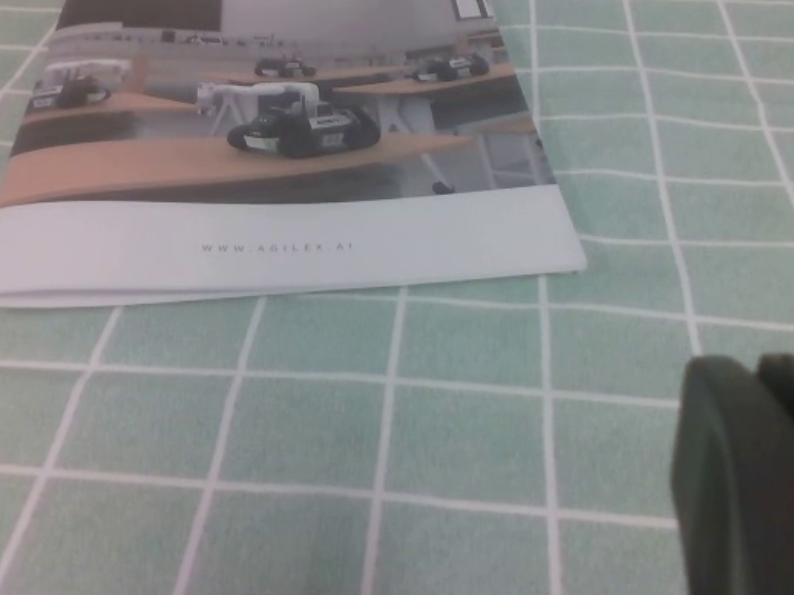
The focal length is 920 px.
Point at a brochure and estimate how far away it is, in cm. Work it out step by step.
Pixel: (259, 118)
Endpoints: (21, 127), (522, 94)
Apparent span = √((522 − 21)² + (127 − 94)²) = 502 px
Physical span ≈ 21.2 cm
Depth = focal length × physical span ÷ apparent span = 920 × 21.2 ÷ 502 = 38.9 cm
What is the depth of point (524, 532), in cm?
24.9
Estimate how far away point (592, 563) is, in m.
0.242
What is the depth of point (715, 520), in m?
0.100
